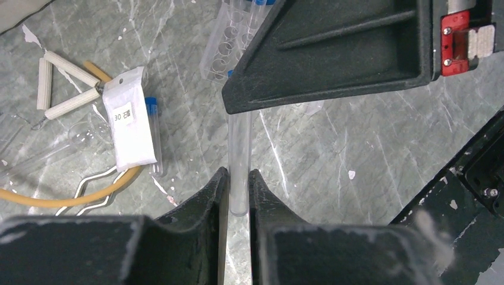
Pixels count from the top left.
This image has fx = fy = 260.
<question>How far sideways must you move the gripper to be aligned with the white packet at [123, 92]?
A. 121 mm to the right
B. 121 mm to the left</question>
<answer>B.</answer>
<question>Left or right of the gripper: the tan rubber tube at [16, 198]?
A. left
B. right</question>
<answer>A.</answer>
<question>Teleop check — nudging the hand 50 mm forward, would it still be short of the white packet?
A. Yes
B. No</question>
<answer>A.</answer>
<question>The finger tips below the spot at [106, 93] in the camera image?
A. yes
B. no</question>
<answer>A.</answer>
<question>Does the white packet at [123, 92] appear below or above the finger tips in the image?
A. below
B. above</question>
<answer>B.</answer>
